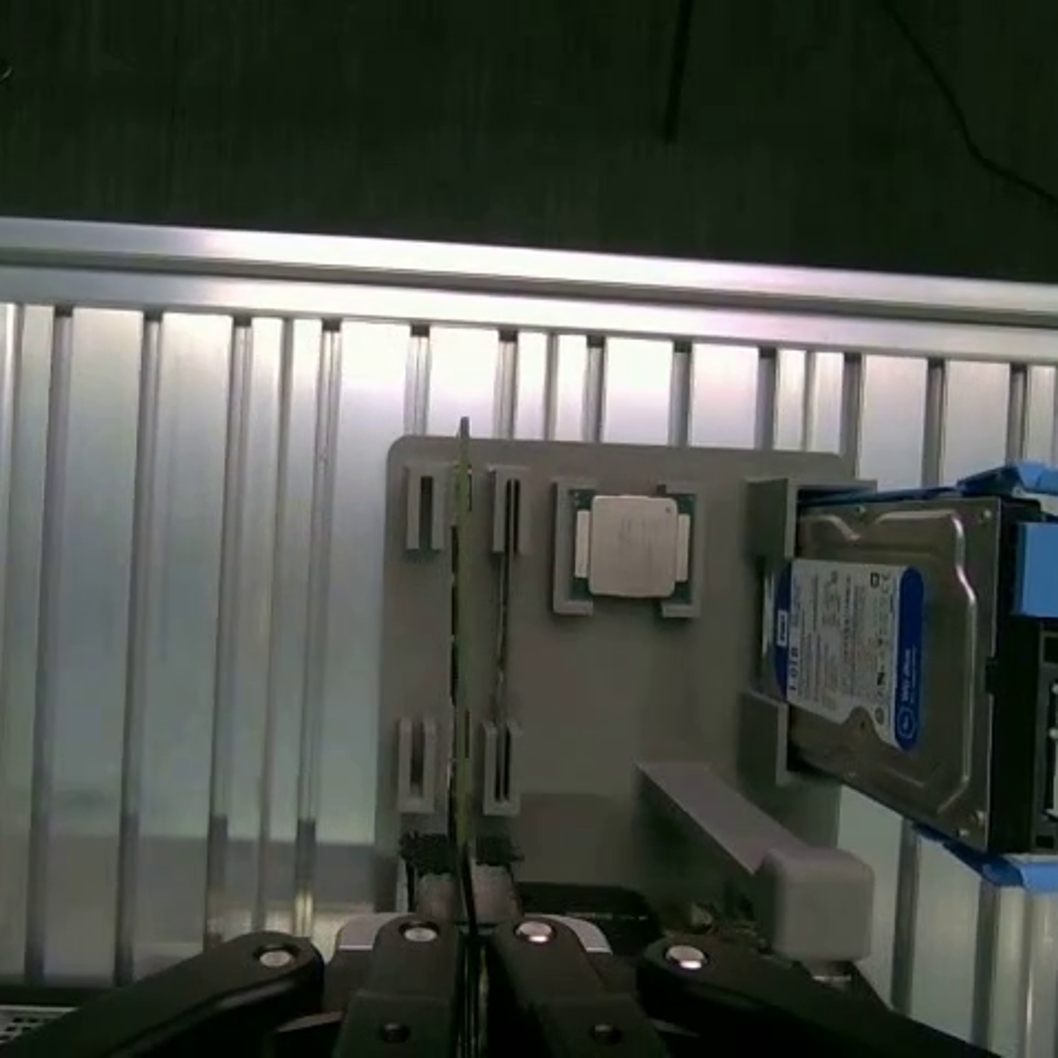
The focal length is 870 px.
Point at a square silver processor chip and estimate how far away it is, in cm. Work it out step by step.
Position in the image: (631, 527)
Edges: (633, 497), (633, 596)
Span in the image = 596 − 497 = 99 px
Actual span ≈ 4.3 cm
Distance = focal length × actual span ÷ span in the image = 870 × 4.3 ÷ 99 = 37.8 cm
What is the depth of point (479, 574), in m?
0.383
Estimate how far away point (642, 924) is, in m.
0.334
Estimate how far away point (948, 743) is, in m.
0.256
